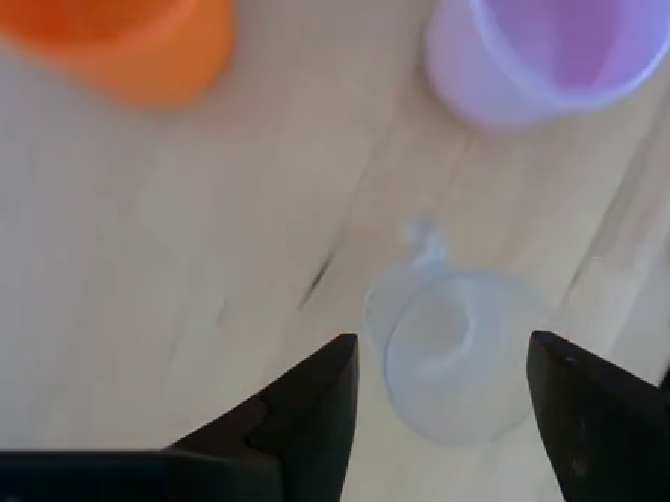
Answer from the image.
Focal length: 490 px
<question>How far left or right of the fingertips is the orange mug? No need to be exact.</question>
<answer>That's 90 mm to the left.</answer>
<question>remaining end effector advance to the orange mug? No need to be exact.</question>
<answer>Looks like 76 mm.</answer>
